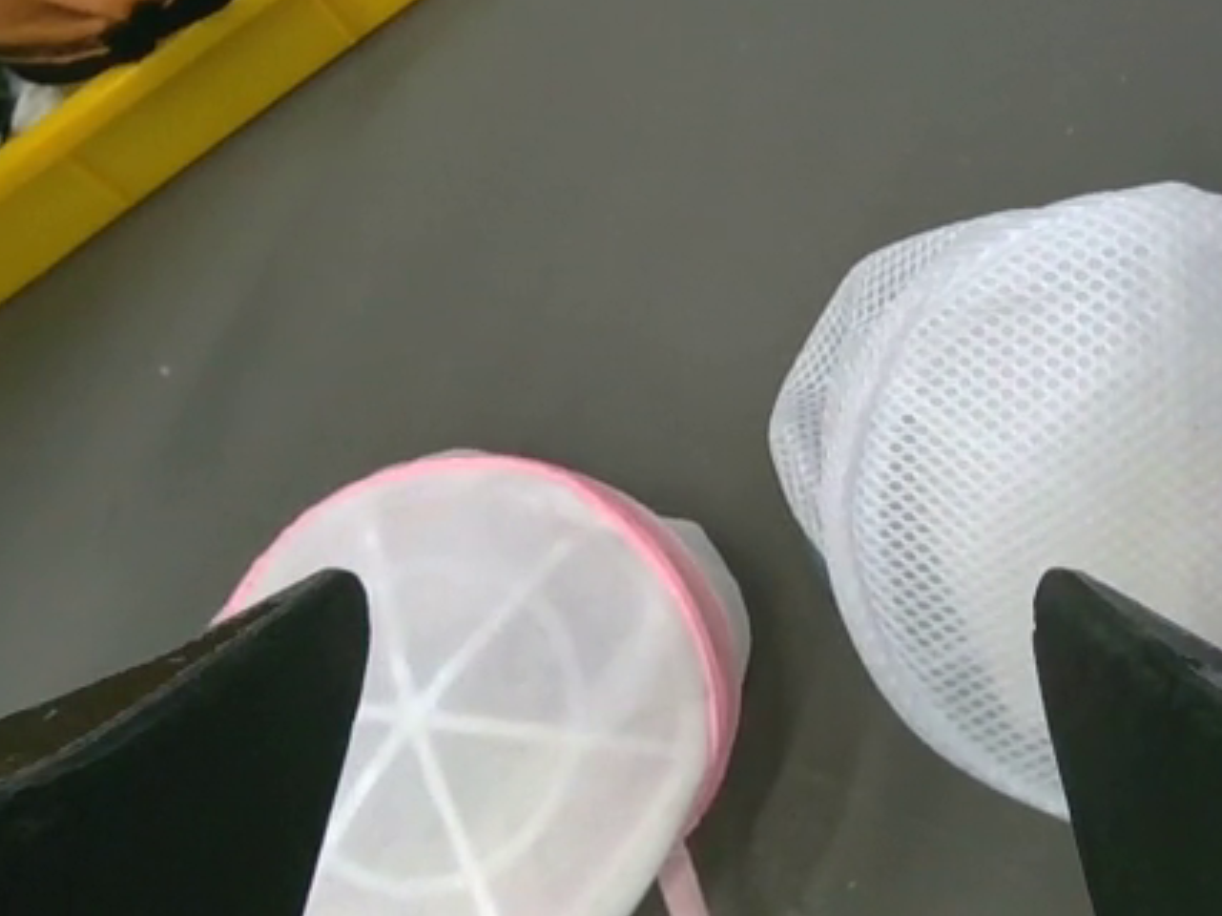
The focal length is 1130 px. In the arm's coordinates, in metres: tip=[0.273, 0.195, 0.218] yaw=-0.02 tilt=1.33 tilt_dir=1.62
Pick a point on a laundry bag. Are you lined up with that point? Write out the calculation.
Laundry bag: pixel (1169, 393)
Where the gripper would land if lowered vertically: (888, 809)
Gap right in the image ≈ 0.081 m
Gap up in the image ≈ 0.074 m
Image right, in the arm's axes = (cos(yaw), sin(yaw)) = (cos(-0.02), sin(-0.02)) = (1.000, -0.020)
Image up, in the arm's axes = (-sin(yaw), cos(yaw)) = (0.020, 1.000)
Move = gap right × image right + gap up × image up = 0.081 × (1.000, -0.020) + 0.074 × (0.020, 1.000) = (0.082, 0.072) m
Target = tip + move = (0.273, 0.195) + (0.082, 0.072) = (0.355, 0.267) m
Length of the move = √(0.082² + 0.072²) = 0.109 m
Lined up (within 0.02 m)? 0.109 ≥ 0.02, so no
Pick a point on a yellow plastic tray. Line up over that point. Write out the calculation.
Yellow plastic tray: pixel (133, 127)
Where the gripper would land if lowered vertically: (888, 809)
Gap right in the image ≈ -0.291 m
Gap up in the image ≈ 0.276 m
Image right, in the arm's axes = (cos(yaw), sin(yaw)) = (cos(-0.02), sin(-0.02)) = (1.000, -0.020)
Image up, in the arm's axes = (-sin(yaw), cos(yaw)) = (0.020, 1.000)
Move = gap right × image right + gap up × image up = -0.291 × (1.000, -0.020) + 0.276 × (0.020, 1.000) = (-0.285, 0.282) m
Target = tip + move = (0.273, 0.195) + (-0.285, 0.282) = (-0.012, 0.477) m
Length of the move = √((-0.285)² + 0.282²) = 0.401 m
Lined up already (within 0.02 m)? 0.401 ≥ 0.02, so no
